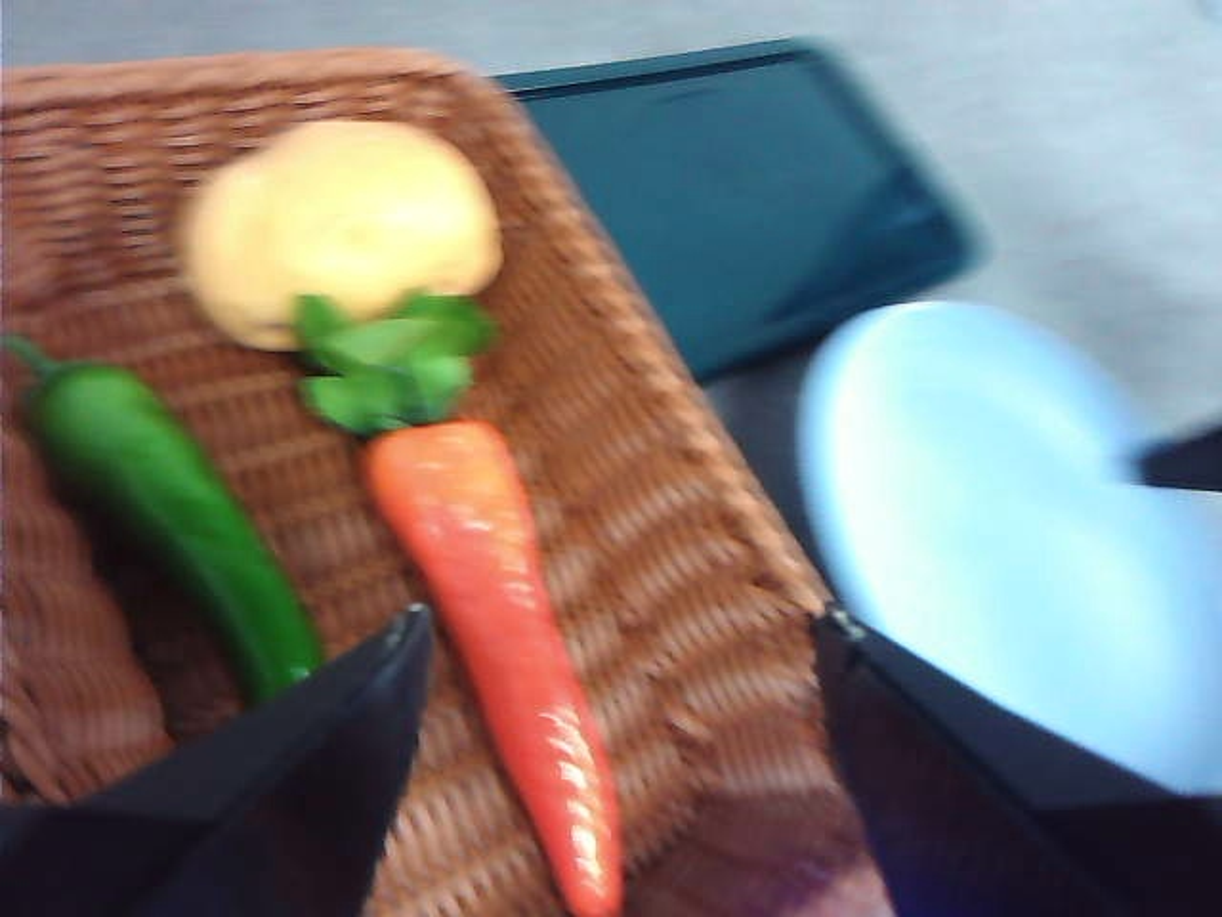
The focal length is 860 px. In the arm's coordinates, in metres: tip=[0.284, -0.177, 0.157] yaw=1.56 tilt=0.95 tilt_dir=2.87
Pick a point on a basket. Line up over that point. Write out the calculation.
Basket: at (650, 518)
Going straight down, the gripper lands at: (459, 797)
Gap right in the image ≈ 0.046 m
Gap up in the image ≈ 0.081 m
Image right, in the arm's axes = (cos(yaw), sin(yaw)) = (cos(1.56), sin(1.56)) = (0.011, 1.000)
Image up, in the arm's axes = (-sin(yaw), cos(yaw)) = (-1.000, 0.011)
Move = gap right × image right + gap up × image up = 0.046 × (0.011, 1.000) + 0.081 × (-1.000, 0.011) = (-0.080, 0.047) m
New position = tip + move = (0.284, -0.177) + (-0.080, 0.047) = (0.204, -0.130) m
Length of the move = √((-0.080)² + 0.047²) = 0.093 m
Already lined up (within 0.02 m)? 0.093 ≥ 0.02, so no
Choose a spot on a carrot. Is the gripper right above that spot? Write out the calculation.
Carrot: at (493, 619)
Going straight down, the gripper lands at: (459, 797)
Gap right in the image ≈ -0.001 m
Gap up in the image ≈ 0.040 m
Image right, in the arm's axes = (cos(yaw), sin(yaw)) = (cos(1.56), sin(1.56)) = (0.011, 1.000)
Image up, in the arm's axes = (-sin(yaw), cos(yaw)) = (-1.000, 0.011)
Move = gap right × image right + gap up × image up = -0.001 × (0.011, 1.000) + 0.040 × (-1.000, 0.011) = (-0.040, -0.001) m
New position = tip + move = (0.284, -0.177) + (-0.040, -0.001) = (0.244, -0.178) m
Length of the move = √((-0.040)² + (-0.001)²) = 0.040 m
Lined up (within 0.02 m)? 0.040 ≥ 0.02, so no
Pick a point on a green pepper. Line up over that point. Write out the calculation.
Green pepper: at (174, 505)
Going straight down, the gripper lands at: (459, 797)
Gap right in the image ≈ -0.085 m
Gap up in the image ≈ 0.059 m
Image right, in the arm's axes = (cos(yaw), sin(yaw)) = (cos(1.56), sin(1.56)) = (0.011, 1.000)
Image up, in the arm's axes = (-sin(yaw), cos(yaw)) = (-1.000, 0.011)
Move = gap right × image right + gap up × image up = -0.085 × (0.011, 1.000) + 0.059 × (-1.000, 0.011) = (-0.060, -0.084) m
New position = tip + move = (0.284, -0.177) + (-0.060, -0.084) = (0.224, -0.261) m
Length of the move = √((-0.060)² + (-0.084)²) = 0.103 m
Already lined up (within 0.02 m)? 0.103 ≥ 0.02, so no
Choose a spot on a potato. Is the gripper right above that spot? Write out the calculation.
Potato: at (346, 218)
Going straight down, the gripper lands at: (459, 797)
Gap right in the image ≈ -0.057 m
Gap up in the image ≈ 0.137 m
Image right, in the arm's axes = (cos(yaw), sin(yaw)) = (cos(1.56), sin(1.56)) = (0.011, 1.000)
Image up, in the arm's axes = (-sin(yaw), cos(yaw)) = (-1.000, 0.011)
Move = gap right × image right + gap up × image up = -0.057 × (0.011, 1.000) + 0.137 × (-1.000, 0.011) = (-0.138, -0.055) m
New position = tip + move = (0.284, -0.177) + (-0.138, -0.055) = (0.146, -0.232) m
Length of the move = √((-0.138)² + (-0.055)²) = 0.149 m
Lined up (within 0.02 m)? 0.149 ≥ 0.02, so no
